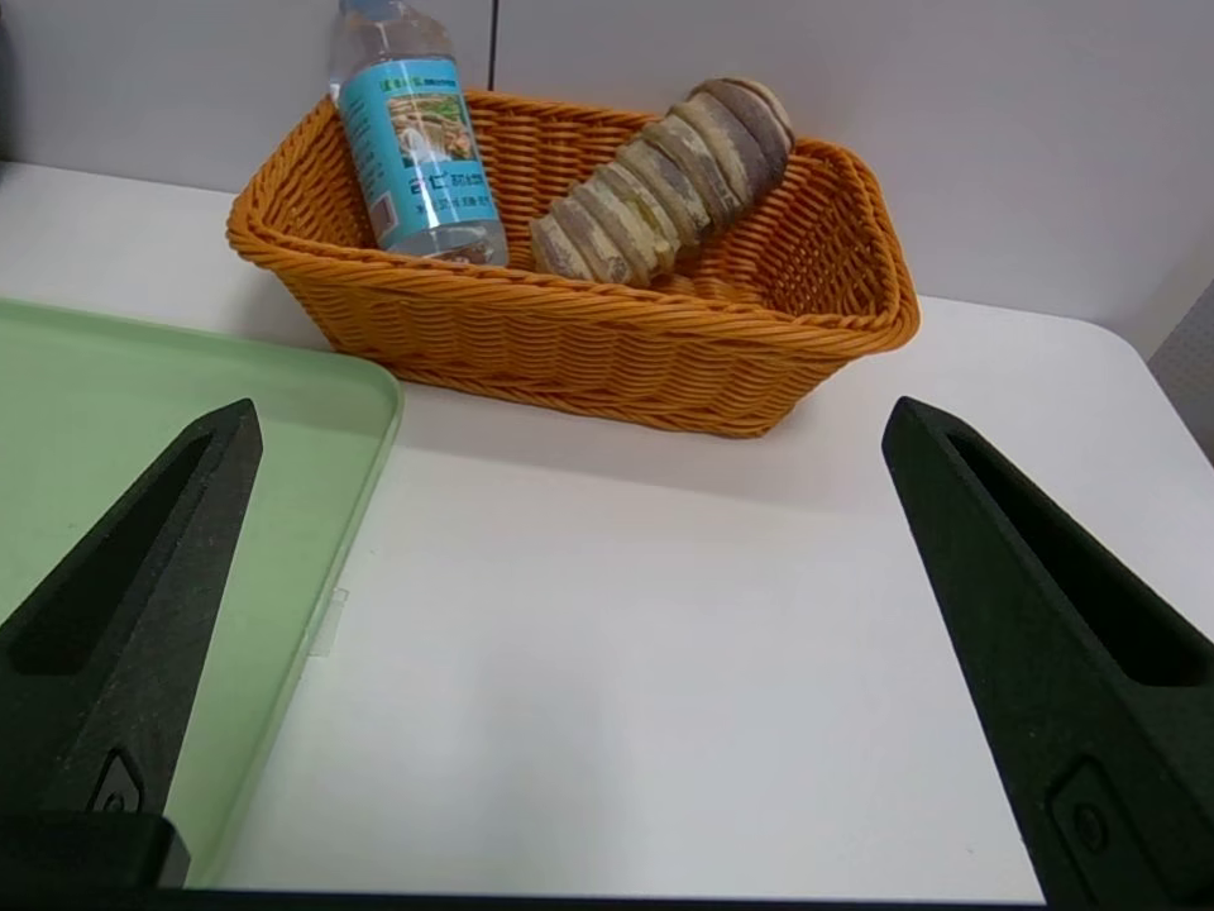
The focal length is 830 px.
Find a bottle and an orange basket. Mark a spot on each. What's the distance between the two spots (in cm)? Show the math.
Bottle: pixel (393, 67), depth ≈ 39.3 cm
Orange basket: pixel (686, 356), depth ≈ 34.7 cm
Offset across the image ≈ 19.4 cm
Depth offset = 39.3 − 34.7 = 4.6 cm
Total distance = √(offset across the image² + depth offset²) = √(19.4² + 4.6²) = 19.9 cm
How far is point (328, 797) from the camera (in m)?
0.26
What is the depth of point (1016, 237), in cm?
47.7
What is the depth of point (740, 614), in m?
0.33
